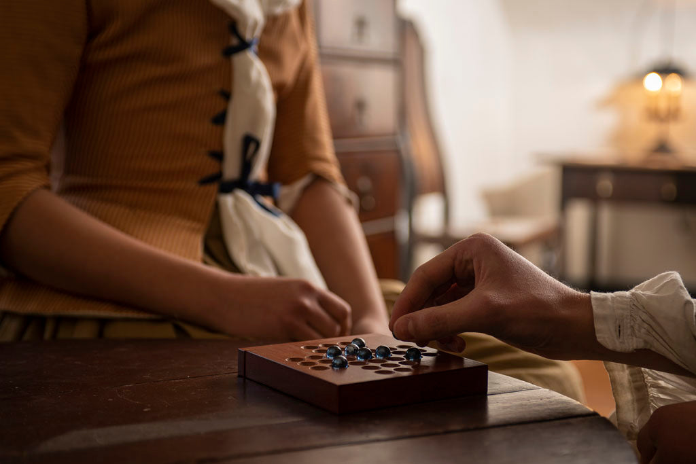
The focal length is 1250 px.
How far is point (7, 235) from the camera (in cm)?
145.1
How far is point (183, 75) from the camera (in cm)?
156.9
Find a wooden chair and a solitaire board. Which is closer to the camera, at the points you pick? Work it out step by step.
Wooden chair: at (435, 176), depth ≈ 375.1 cm
Solitaire board: at (361, 376), depth ≈ 112.6 cm
Depths: 112.6 < 375.1
Closer to the camera: solitaire board
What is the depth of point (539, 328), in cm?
118.2
